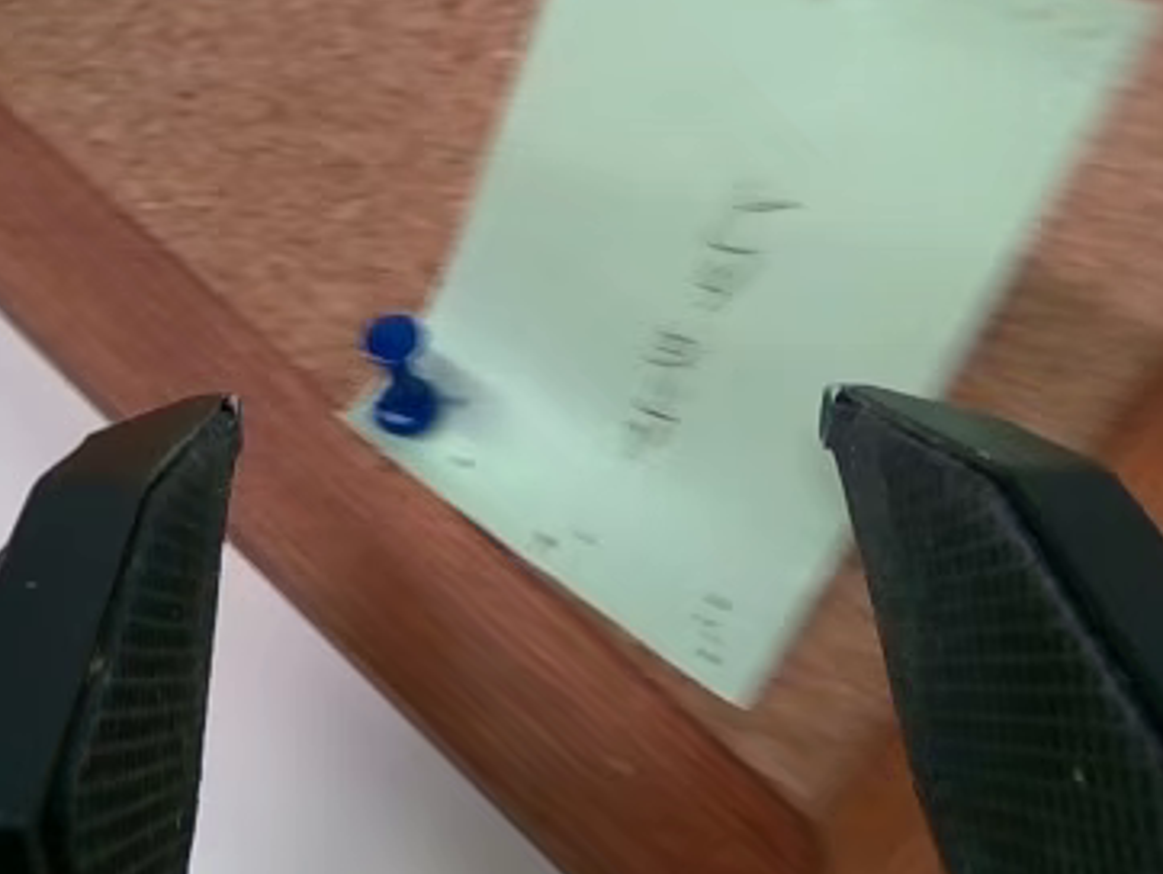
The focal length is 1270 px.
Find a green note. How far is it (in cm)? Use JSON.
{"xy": [804, 107], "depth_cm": 12.8}
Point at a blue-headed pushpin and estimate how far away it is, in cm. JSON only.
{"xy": [406, 406], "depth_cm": 13.7}
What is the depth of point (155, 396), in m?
0.141
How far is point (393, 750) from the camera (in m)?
0.132
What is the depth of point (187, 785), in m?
0.090
